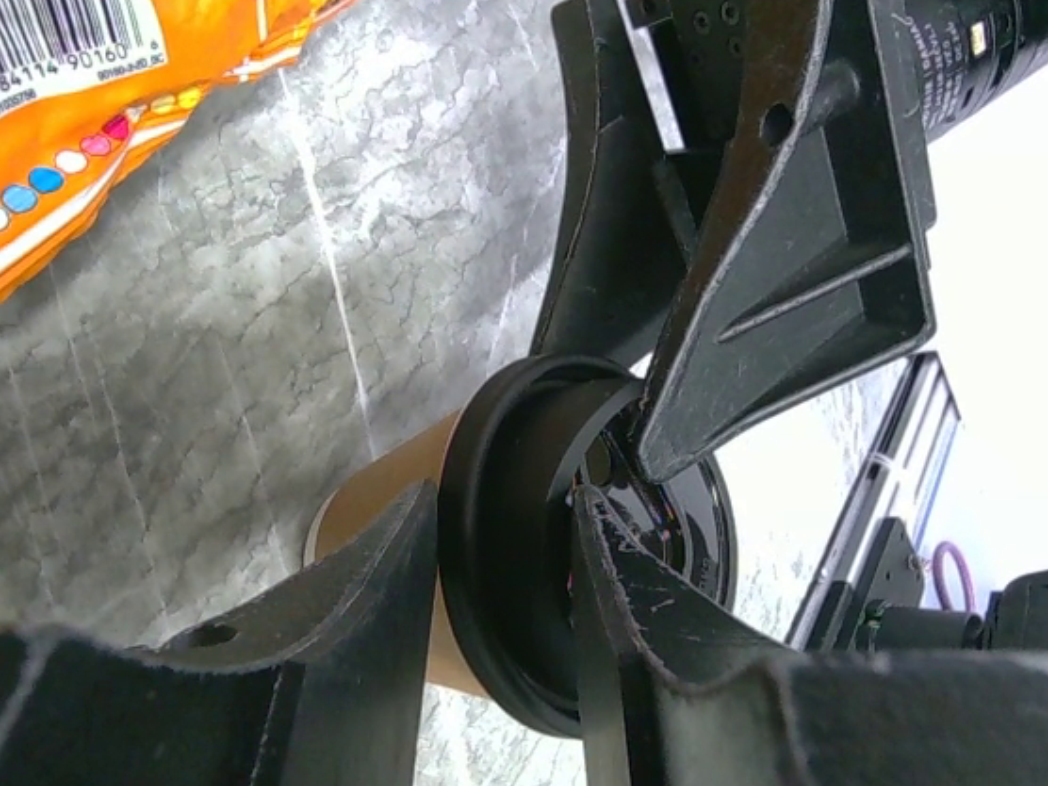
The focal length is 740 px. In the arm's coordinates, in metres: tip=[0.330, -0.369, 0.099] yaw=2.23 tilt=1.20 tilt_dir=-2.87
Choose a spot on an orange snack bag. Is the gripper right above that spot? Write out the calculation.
Orange snack bag: at (72, 61)
Spot straight below the gripper: (503, 501)
Offset right in the picture: about -0.077 m
Offset up in the picture: about 0.081 m
Picture right, in the arm's axes = (cos(yaw), sin(yaw)) = (cos(2.23), sin(2.23)) = (-0.612, 0.790)
Picture up, in the arm's axes = (-sin(yaw), cos(yaw)) = (-0.790, -0.612)
Move = offset right * picture right + offset up * picture up = -0.077 * (-0.612, 0.790) + 0.081 * (-0.790, -0.612) = (-0.017, -0.110) m
Target = tip + move = (0.330, -0.369) + (-0.017, -0.110) = (0.313, -0.479) m
Length of the move = sqrt((-0.017)^2 + (-0.110)^2) = 0.111 m
Lined up (within 0.02 m)? 0.111 >= 0.02, so no
